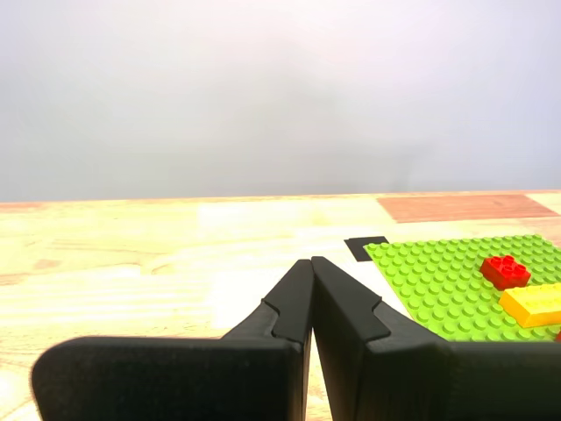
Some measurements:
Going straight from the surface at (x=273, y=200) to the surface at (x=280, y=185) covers 11 inches.
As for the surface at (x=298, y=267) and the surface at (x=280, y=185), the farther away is the surface at (x=280, y=185).
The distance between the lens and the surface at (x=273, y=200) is 20 inches.
